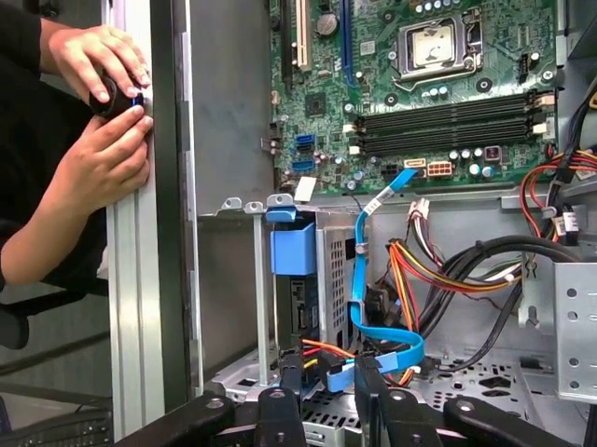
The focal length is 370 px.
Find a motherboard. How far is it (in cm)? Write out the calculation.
Location: (438, 88)
Opposite edges: (271, 96), (555, 96)
Size in pixels = 555 - 271 = 284 px
True size: about 24.5 cm
Distance = focal length * true size / size in pixels = 370 * 24.5 / 284 = 31.9 cm
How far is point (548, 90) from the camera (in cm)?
27.5
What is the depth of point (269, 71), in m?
0.387
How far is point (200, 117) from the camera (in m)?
0.289
